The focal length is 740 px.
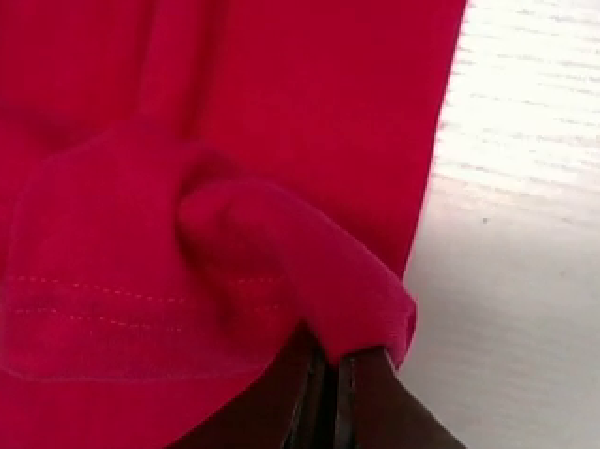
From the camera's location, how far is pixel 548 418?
0.766 feet

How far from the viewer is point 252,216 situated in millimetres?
141

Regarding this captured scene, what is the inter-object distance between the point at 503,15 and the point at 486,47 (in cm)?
1.1

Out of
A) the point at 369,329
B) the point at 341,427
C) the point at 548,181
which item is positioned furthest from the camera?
the point at 548,181

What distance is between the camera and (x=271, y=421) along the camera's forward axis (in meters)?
0.089

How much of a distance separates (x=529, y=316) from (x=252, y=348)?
0.376 ft

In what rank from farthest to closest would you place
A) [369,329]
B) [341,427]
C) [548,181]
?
[548,181], [369,329], [341,427]

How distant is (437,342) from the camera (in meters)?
0.238

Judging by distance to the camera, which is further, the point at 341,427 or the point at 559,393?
the point at 559,393

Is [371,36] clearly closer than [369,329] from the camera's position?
No

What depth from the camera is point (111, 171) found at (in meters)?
0.153

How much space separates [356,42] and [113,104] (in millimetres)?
80

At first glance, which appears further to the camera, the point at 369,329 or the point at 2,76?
the point at 2,76

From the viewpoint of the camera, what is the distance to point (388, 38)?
230 millimetres

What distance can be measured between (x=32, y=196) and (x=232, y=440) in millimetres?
92

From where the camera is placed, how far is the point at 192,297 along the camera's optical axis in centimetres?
15.0

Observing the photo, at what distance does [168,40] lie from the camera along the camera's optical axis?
23.5 centimetres

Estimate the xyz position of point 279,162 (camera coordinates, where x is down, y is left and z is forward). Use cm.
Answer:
(-2.0, 0.6, 23.8)

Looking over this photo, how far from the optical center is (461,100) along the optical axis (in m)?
0.232

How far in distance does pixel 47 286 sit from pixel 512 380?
15.1 cm

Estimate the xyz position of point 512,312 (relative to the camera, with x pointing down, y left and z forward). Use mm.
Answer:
(29, -69, 234)

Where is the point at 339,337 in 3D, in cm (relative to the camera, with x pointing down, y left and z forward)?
(1.9, -0.7, 12.6)

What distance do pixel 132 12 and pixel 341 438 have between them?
0.615 ft
